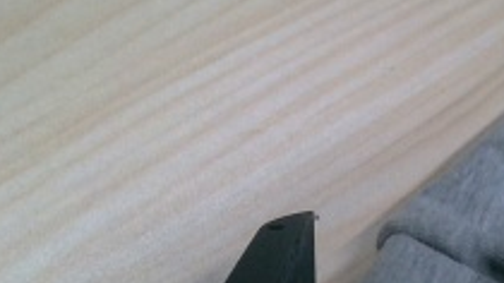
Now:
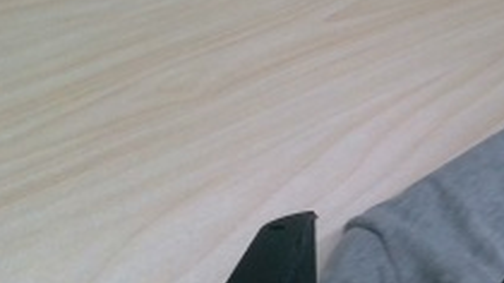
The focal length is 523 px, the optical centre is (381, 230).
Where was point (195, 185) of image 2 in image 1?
out of view
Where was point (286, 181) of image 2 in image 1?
out of view
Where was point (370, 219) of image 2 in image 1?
moved
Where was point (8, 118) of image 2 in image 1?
out of view
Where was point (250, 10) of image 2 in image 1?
out of view
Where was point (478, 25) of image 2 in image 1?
out of view
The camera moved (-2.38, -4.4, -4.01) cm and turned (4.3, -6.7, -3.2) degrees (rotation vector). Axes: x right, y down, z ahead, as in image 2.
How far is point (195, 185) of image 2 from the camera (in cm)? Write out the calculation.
Same point in image 1: out of view, so can't triangulate
Depth by eye ≈ 19.4 cm
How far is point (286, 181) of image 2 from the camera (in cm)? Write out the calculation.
Same point in image 1: out of view, so can't triangulate
Depth by eye ≈ 20.1 cm
